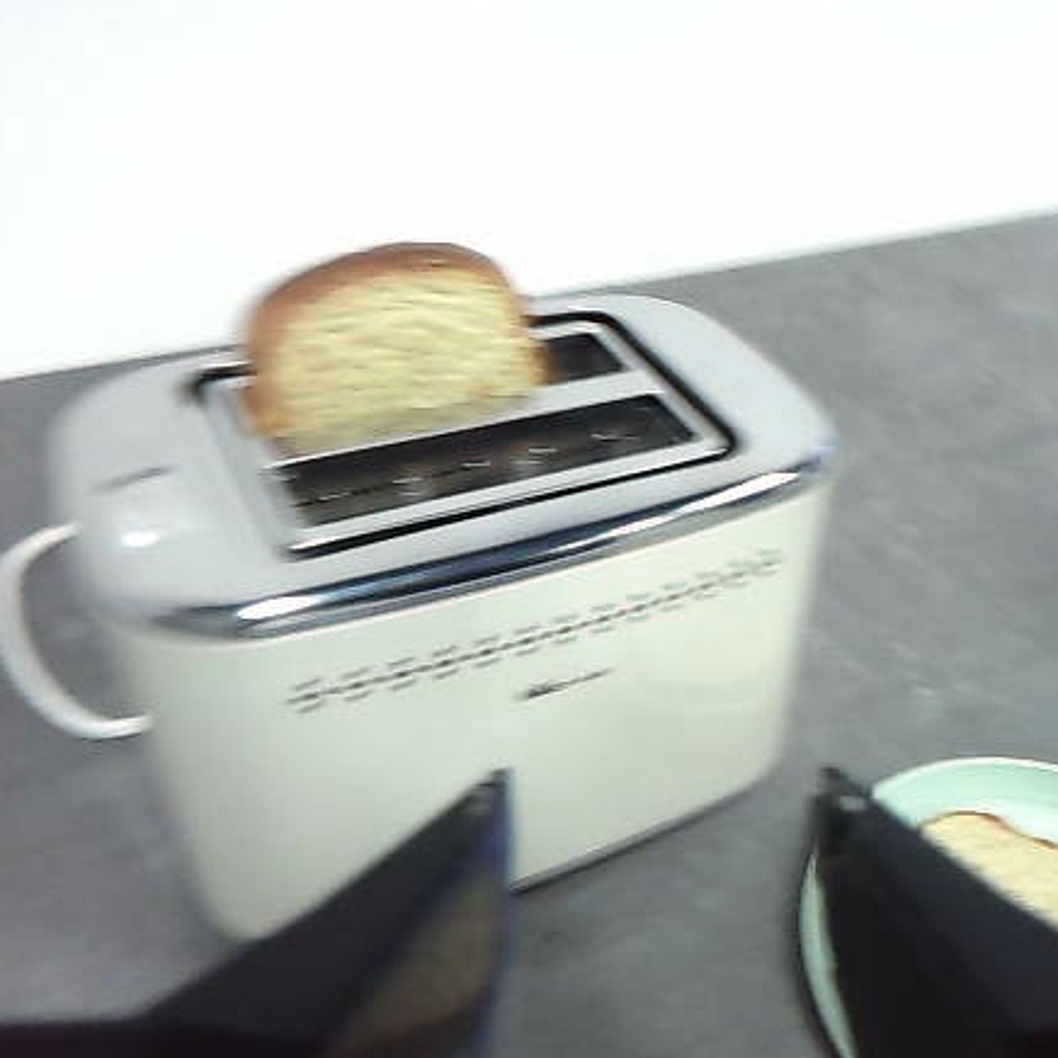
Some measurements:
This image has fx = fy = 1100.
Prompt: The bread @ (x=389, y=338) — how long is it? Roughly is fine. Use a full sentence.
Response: The real-world length of the bread @ (x=389, y=338) comes to approximately 9 cm.

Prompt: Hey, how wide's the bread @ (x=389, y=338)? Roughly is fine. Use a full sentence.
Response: The true width of the bread @ (x=389, y=338) is 6 cm.

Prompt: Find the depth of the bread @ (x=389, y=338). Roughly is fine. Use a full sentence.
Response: Judging by eye, the bread @ (x=389, y=338) is 38 cm from the camera.

